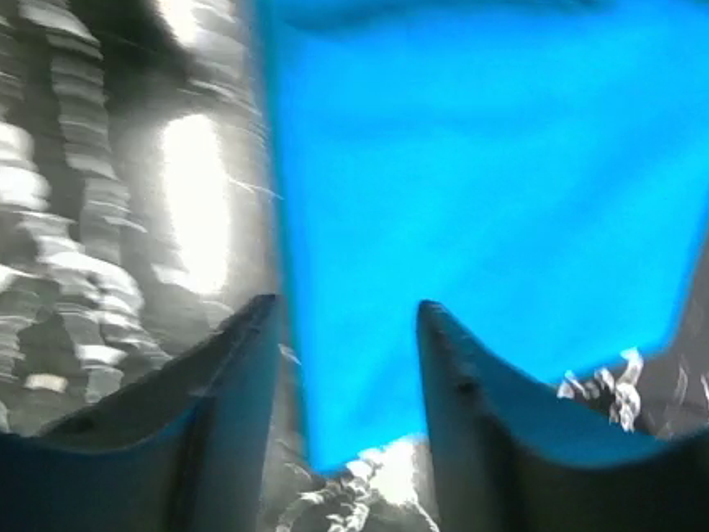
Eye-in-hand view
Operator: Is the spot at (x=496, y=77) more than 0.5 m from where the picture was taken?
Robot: no
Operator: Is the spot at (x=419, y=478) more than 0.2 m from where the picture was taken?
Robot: yes
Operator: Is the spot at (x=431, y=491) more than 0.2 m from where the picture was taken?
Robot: yes
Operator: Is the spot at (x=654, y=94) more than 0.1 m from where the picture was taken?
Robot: yes
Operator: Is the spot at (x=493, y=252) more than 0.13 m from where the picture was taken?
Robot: yes
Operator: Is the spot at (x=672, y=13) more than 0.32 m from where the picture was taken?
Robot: no
